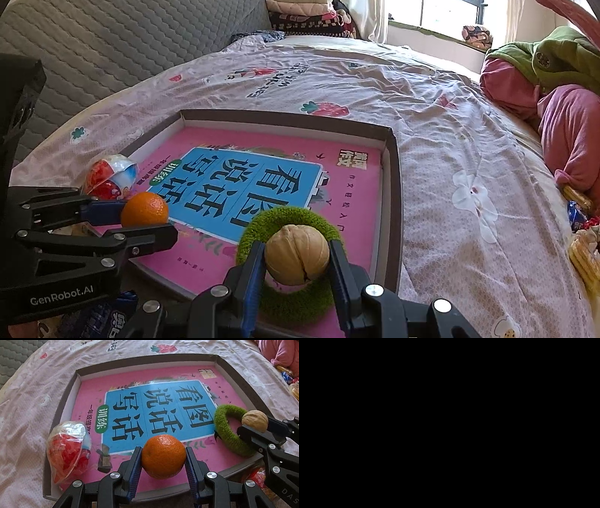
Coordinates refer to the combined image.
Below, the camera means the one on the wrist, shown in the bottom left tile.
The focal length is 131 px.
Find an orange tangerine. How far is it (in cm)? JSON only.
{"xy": [164, 456], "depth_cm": 9.6}
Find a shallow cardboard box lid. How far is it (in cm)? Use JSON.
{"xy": [235, 373], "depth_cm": 21.8}
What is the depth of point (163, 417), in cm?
17.5
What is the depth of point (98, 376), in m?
0.225
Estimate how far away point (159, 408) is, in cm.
18.5
